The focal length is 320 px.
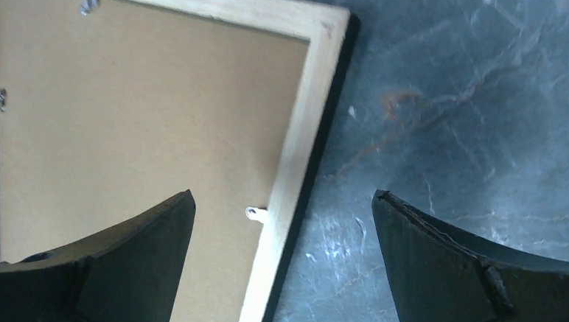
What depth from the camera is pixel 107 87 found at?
243mm

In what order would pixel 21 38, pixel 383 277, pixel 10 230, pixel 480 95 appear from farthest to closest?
1. pixel 10 230
2. pixel 21 38
3. pixel 383 277
4. pixel 480 95

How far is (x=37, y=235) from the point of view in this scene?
12.81 inches

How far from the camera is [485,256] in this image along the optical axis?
74 millimetres

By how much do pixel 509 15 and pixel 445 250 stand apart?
106mm

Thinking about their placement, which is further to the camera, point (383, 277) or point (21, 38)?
point (21, 38)

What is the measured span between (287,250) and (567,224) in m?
0.13

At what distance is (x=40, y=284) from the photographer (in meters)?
0.06

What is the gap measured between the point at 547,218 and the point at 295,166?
0.372 ft

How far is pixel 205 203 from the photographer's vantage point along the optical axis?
0.714 ft

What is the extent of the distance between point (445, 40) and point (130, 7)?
0.20 meters

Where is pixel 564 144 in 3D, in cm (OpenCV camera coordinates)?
(11.3, -0.7, 12.7)

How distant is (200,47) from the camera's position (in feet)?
0.65

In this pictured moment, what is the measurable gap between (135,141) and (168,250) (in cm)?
14.9

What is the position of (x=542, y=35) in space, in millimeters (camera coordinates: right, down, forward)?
(102, -50, 124)

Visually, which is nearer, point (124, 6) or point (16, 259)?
point (124, 6)

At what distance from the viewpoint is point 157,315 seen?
4.22 inches

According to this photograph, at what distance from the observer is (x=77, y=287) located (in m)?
0.07

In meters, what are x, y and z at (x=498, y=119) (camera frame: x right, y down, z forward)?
(0.092, -0.018, 0.135)

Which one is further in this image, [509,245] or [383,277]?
[383,277]

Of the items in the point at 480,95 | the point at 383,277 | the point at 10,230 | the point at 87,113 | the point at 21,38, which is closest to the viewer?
the point at 480,95

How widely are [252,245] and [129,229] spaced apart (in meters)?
0.12

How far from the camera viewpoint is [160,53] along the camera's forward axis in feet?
0.70
